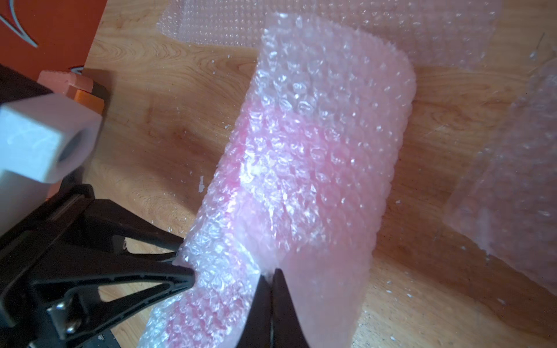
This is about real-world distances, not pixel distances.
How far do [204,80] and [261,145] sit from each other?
21.3cm

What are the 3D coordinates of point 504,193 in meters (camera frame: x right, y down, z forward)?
(0.147, 0.013, 0.124)

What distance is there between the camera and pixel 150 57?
0.34 m

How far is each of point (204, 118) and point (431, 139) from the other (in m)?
0.24

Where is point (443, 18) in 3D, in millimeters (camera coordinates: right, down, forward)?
(135, -113, 154)

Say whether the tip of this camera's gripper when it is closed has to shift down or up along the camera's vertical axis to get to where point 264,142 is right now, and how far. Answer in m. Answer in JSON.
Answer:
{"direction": "up", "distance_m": 0.065}

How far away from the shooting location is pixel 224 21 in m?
0.27

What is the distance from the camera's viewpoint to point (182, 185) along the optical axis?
0.26 m

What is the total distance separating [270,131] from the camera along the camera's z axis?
0.337 ft

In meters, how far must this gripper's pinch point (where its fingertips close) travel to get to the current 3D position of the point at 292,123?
0.07

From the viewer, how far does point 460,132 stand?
0.457ft

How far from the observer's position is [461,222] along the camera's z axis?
13.1cm

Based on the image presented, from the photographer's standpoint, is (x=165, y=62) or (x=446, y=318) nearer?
(x=446, y=318)

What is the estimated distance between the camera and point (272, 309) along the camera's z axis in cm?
7.1

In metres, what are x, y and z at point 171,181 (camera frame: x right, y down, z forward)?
(-0.140, 0.013, 0.267)

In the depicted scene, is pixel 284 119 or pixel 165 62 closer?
pixel 284 119

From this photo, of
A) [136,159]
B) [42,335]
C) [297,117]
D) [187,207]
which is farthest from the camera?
[136,159]

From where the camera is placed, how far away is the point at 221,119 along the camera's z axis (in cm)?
24.3

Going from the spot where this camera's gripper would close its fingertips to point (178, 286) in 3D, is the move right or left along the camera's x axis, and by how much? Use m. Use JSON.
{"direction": "left", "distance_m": 0.069}

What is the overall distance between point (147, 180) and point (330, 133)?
0.932 feet

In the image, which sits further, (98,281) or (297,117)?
(98,281)

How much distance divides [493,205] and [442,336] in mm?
86

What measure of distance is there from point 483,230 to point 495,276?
26 mm

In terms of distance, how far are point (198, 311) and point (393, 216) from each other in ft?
0.51

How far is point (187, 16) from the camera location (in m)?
0.31

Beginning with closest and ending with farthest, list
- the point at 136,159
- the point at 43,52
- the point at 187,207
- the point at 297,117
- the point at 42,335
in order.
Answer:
the point at 297,117, the point at 42,335, the point at 187,207, the point at 136,159, the point at 43,52

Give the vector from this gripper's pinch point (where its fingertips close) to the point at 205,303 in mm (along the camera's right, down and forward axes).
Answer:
(-48, 35, 40)
